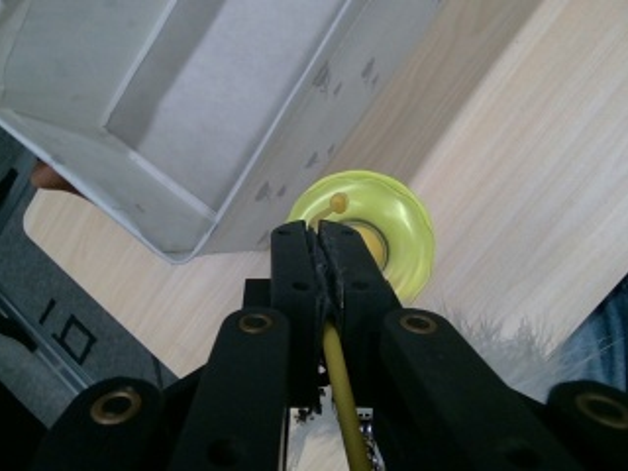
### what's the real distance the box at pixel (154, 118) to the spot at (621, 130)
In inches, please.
19.1 inches

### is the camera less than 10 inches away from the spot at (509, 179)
No

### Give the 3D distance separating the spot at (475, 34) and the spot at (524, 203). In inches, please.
6.8 inches

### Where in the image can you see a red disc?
I'd need a view that shows the red disc, and this one doesn't.

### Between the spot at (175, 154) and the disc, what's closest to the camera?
The disc

